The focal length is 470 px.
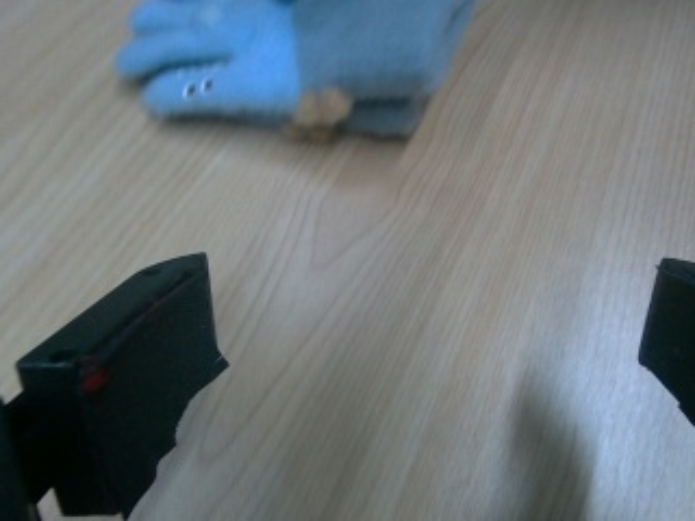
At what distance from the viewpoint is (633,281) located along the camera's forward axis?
12.7 cm

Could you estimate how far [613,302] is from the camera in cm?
12.4

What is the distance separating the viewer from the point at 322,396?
120mm

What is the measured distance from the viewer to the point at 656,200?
0.140m

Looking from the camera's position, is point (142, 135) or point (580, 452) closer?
point (580, 452)

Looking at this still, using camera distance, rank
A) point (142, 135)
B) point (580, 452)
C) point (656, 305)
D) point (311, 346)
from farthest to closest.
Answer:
point (142, 135) → point (311, 346) → point (580, 452) → point (656, 305)

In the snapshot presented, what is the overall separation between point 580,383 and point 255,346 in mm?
85

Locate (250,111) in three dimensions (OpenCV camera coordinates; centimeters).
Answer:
(-3.4, -5.2, 16.8)

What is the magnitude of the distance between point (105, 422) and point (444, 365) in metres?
0.080

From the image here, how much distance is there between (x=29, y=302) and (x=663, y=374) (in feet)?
0.533

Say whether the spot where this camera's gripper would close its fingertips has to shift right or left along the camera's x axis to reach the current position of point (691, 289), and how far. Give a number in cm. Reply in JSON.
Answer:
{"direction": "right", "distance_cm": 3.8}

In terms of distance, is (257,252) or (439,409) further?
(257,252)

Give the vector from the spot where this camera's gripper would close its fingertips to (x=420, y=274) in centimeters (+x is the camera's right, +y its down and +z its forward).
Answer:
(0.2, -0.2, 2.3)

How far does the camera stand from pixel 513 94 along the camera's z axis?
170 mm

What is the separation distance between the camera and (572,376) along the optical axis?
115 millimetres

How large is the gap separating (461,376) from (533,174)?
0.073 m

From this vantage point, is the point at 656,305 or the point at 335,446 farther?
the point at 335,446

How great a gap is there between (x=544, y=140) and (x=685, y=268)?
0.297 feet

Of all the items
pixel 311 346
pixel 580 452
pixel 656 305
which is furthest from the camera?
pixel 311 346

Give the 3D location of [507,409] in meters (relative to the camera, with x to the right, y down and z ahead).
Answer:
(0.039, 0.037, 0.113)

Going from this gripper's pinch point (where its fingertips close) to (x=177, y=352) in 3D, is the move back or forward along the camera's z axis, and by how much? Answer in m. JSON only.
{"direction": "back", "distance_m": 0.033}

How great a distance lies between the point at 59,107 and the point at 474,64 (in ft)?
0.527

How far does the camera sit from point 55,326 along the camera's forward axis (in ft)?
0.454

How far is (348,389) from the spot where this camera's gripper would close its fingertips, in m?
0.033

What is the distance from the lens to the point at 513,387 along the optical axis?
4.54 inches

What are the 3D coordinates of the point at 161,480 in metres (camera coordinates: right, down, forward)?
(-0.044, 0.052, 0.114)

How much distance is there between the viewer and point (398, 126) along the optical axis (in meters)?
0.157
